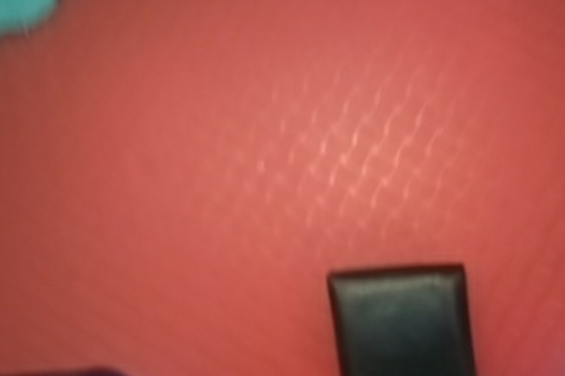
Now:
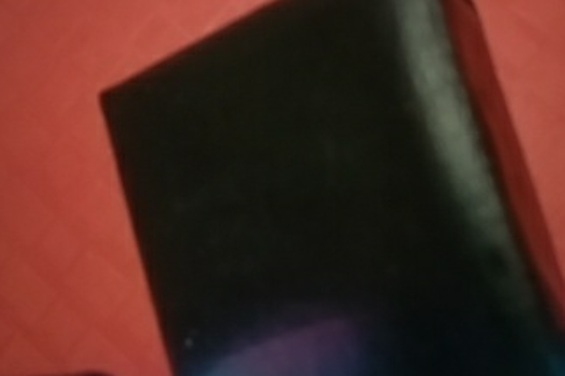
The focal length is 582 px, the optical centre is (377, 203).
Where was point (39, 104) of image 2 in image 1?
[279, 258]
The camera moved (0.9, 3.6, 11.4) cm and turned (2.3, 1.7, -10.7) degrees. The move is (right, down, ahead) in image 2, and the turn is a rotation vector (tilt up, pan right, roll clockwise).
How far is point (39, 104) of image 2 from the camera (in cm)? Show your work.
Same point in image 1: (279, 258)
Lens distortion: too large to triangulate
Depth by eye ≈ 8.9 cm
